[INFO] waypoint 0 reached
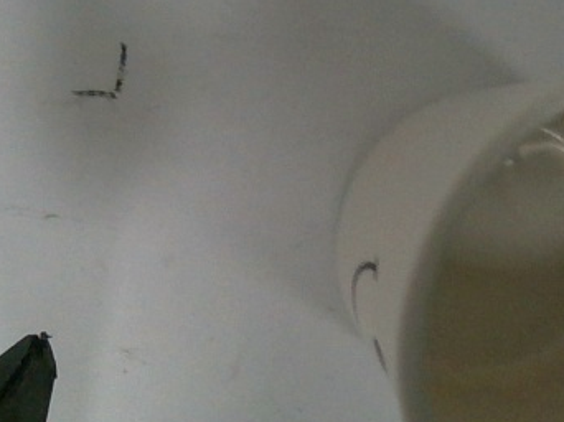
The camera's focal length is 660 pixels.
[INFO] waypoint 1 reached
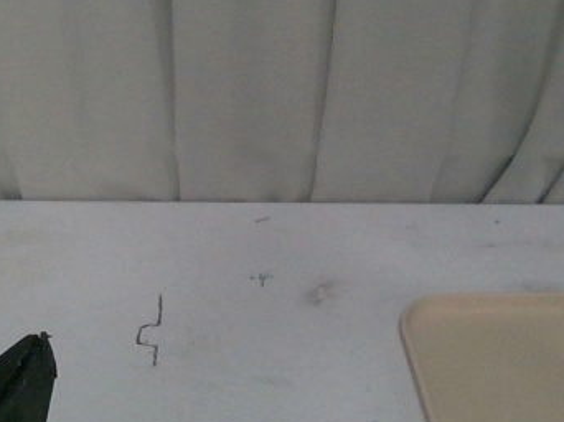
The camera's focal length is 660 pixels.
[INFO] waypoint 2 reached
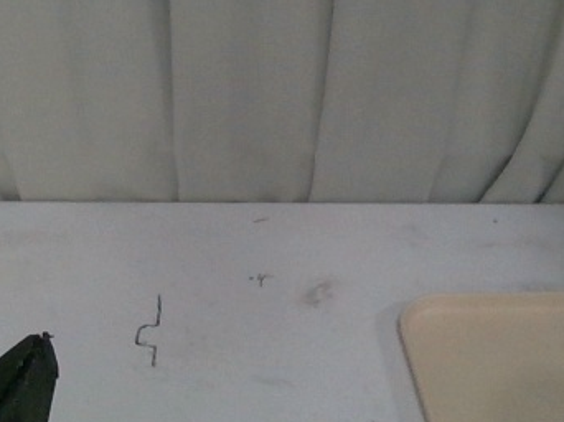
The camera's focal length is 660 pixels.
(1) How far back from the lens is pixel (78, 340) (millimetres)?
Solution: 449 mm
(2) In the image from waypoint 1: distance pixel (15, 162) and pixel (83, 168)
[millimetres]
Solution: 57 mm
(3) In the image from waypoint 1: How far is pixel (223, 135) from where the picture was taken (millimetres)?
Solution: 549 mm
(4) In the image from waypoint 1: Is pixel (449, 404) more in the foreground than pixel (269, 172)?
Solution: yes
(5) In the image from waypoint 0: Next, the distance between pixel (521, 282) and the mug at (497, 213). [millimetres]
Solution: 22 mm
